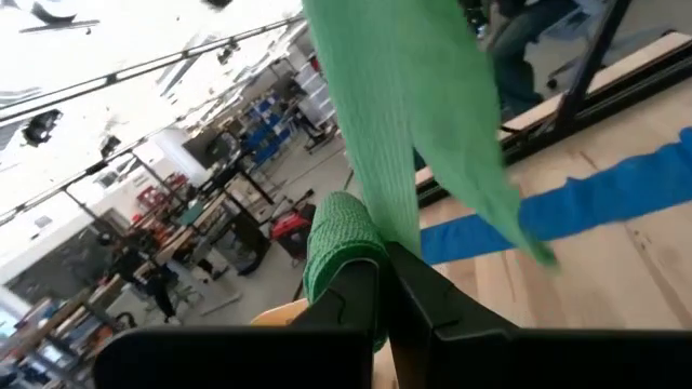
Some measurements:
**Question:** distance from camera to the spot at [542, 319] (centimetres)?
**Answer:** About 36.2 centimetres

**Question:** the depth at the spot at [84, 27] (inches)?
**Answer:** About 123.9 inches

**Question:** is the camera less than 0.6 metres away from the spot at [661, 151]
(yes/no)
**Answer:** Yes

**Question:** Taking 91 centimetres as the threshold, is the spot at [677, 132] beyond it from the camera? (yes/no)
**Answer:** No

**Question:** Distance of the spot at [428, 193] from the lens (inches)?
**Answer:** About 27.7 inches

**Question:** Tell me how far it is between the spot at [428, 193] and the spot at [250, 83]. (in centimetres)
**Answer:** About 486.5 centimetres

